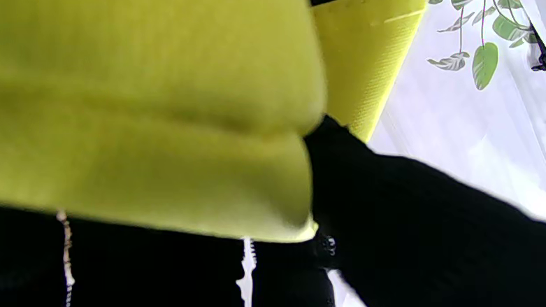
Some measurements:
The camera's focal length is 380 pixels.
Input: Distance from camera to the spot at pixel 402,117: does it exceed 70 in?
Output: no
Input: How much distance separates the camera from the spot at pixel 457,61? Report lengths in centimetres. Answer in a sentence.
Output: Seen from the camera, the spot at pixel 457,61 lies at a depth of 79.0 cm.
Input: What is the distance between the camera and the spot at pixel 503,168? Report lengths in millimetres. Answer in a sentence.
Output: Relative to the camera, the spot at pixel 503,168 sits at a depth of 831 mm.
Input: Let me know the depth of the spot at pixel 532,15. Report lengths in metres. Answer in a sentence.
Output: Looking through the camera, the spot at pixel 532,15 is about 0.852 m away.
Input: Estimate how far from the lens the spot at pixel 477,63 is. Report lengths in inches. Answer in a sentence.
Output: The camera sees the spot at pixel 477,63 at a depth of 31.8 in.
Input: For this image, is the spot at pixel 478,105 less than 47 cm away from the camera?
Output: no
